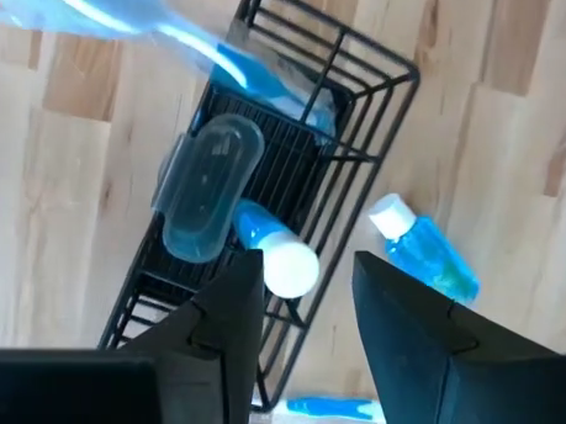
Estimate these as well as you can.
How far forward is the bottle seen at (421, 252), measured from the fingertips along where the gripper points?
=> Something like 13.4 centimetres.
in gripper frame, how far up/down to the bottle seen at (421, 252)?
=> The gripper's vertical error to the bottle seen at (421, 252), expressed in its own frame, is 6.0 centimetres down.
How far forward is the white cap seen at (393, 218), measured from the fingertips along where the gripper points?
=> Something like 13.7 centimetres.
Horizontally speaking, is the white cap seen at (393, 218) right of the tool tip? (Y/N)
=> Y.
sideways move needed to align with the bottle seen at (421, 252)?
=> It comes to 8.5 centimetres right.
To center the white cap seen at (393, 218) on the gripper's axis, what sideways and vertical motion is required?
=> It's 6.6 centimetres right and 3.8 centimetres down in the gripper's frame.
